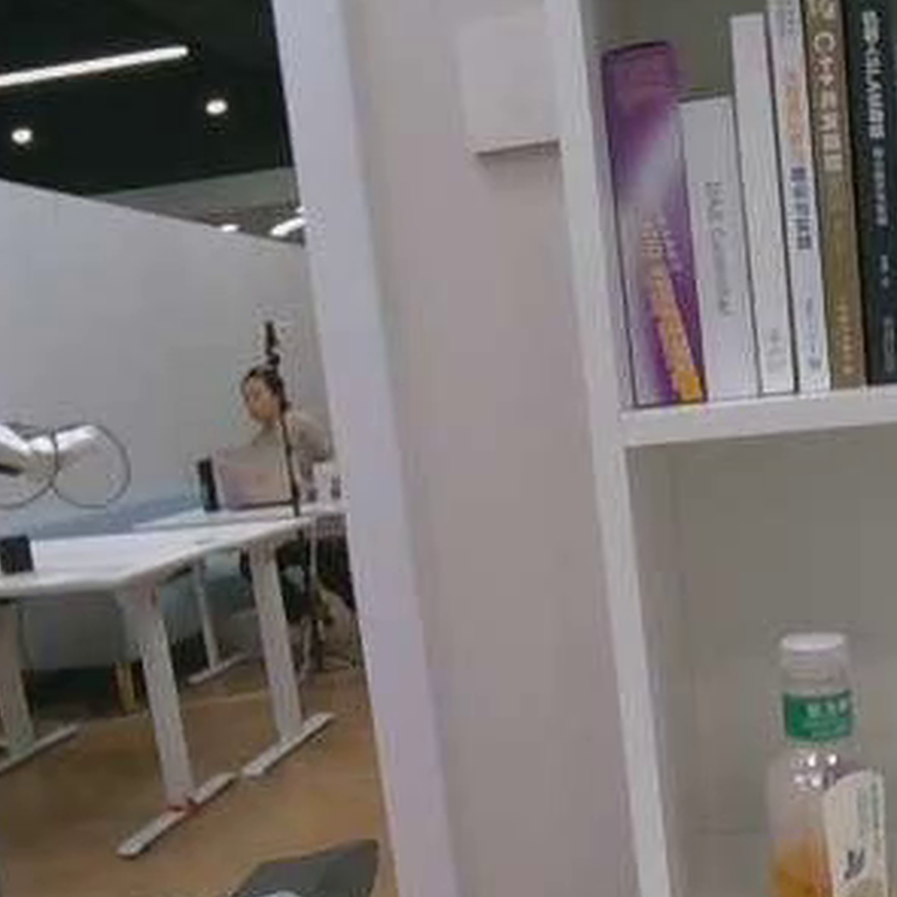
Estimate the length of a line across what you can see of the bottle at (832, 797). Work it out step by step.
Physical size ≈ 6.9 cm
Edges: (766, 802), (884, 794)
Size in pixels = √((884 − 766)² + (802 − 794)²) = 118 px
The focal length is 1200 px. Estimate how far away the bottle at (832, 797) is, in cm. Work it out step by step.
Depth = focal length × physical size ÷ size in pixels = 1200 × 6.9 ÷ 118 = 70.2 cm
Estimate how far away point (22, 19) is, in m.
5.486
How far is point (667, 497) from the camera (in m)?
0.849
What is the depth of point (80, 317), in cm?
520.2
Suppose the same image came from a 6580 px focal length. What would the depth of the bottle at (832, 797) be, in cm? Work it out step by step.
Depth = focal length × physical size ÷ size in pixels = 6580 × 6.9 ÷ 118 = 384.8 cm
